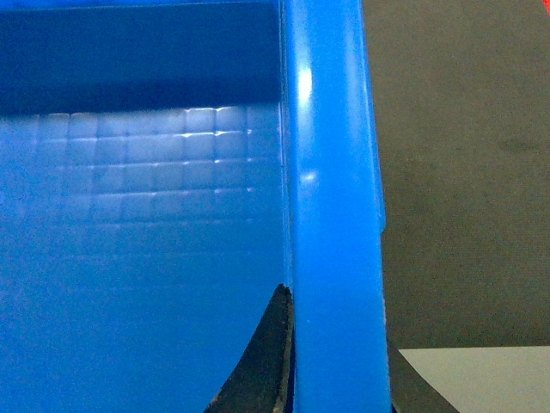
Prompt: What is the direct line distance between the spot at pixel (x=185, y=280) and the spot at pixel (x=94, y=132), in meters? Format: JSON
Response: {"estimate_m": 0.127}

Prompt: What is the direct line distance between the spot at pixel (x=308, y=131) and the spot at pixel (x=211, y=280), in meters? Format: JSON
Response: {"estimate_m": 0.170}

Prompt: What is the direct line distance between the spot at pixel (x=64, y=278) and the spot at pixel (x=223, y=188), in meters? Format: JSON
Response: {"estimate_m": 0.119}

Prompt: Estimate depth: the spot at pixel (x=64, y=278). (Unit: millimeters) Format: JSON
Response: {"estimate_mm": 223}

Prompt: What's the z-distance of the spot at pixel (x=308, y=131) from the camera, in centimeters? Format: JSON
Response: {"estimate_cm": 6.8}

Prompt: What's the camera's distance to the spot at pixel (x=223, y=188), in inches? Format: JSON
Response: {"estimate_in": 9.2}

